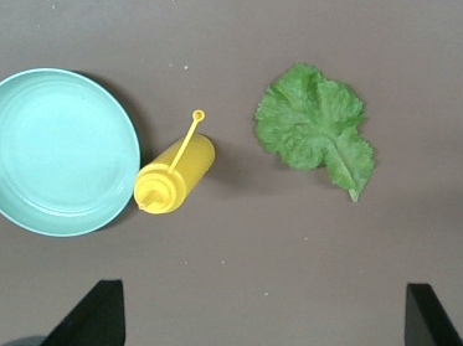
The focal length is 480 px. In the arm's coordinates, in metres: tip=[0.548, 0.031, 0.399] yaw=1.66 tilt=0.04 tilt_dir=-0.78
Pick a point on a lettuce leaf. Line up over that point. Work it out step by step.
Lettuce leaf: at (310, 114)
Going straight down, the gripper lands at: (298, 124)
Offset right in the image ≈ 0.014 m
Offset up in the image ≈ 0.012 m
Image right, in the arm's axes = (cos(yaw), sin(yaw)) = (cos(1.66), sin(1.66)) = (-0.089, 0.996)
Image up, in the arm's axes = (-sin(yaw), cos(yaw)) = (-0.996, -0.089)
Move = offset right * image right + offset up * image up = 0.014 * (-0.089, 0.996) + 0.012 * (-0.996, -0.089) = (-0.013, 0.013) m
Goal = tip + move = (0.548, 0.031) + (-0.013, 0.013) = (0.535, 0.044) m
Distance to move = sqrt((-0.013)^2 + 0.013^2) = 0.018 m
Lined up to begin with (within 0.02 m)? 0.018 < 0.02, so yes
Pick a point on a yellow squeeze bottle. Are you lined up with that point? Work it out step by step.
Yellow squeeze bottle: at (166, 180)
Going straight down, the gripper lands at: (298, 124)
Offset right in the image ≈ -0.111 m
Offset up in the image ≈ -0.027 m
Image right, in the arm's axes = (cos(yaw), sin(yaw)) = (cos(1.66), sin(1.66)) = (-0.089, 0.996)
Image up, in the arm's axes = (-sin(yaw), cos(yaw)) = (-0.996, -0.089)
Move = offset right * image right + offset up * image up = -0.111 * (-0.089, 0.996) + (-0.027) * (-0.996, -0.089) = (0.037, -0.108) m
Goal = tip + move = (0.548, 0.031) + (0.037, -0.108) = (0.585, -0.077) m
Distance to move = sqrt(0.037^2 + (-0.108)^2) = 0.114 m
Lined up (within 0.02 m)? 0.114 >= 0.02, so no
